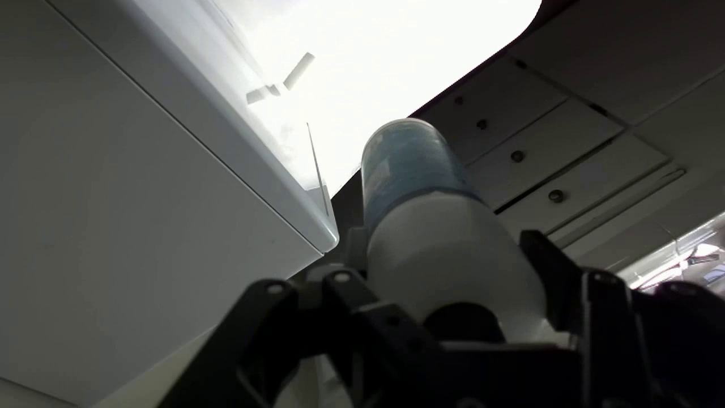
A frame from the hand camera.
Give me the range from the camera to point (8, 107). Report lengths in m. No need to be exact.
~0.30 metres
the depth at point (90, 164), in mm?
~332 millimetres
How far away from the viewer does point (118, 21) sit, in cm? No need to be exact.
~28 centimetres
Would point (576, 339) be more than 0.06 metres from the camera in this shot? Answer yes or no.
yes
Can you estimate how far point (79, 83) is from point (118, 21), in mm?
~55 millimetres
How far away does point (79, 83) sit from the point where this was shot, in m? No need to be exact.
~0.30 metres
